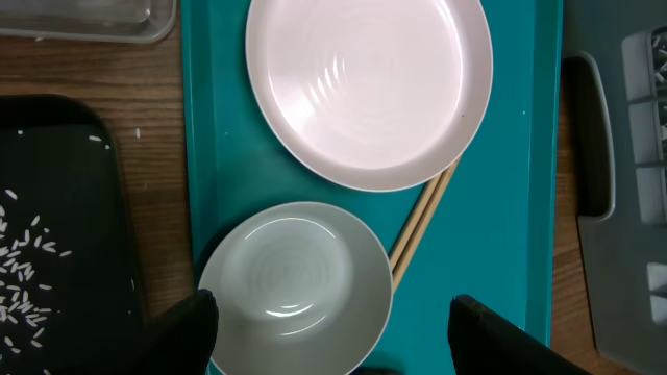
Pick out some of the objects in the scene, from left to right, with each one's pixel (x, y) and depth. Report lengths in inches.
- light gray bowl: [300, 288]; 9.7 in
- wooden chopstick: [411, 236]; 10.6 in
- teal tray: [490, 236]; 11.8 in

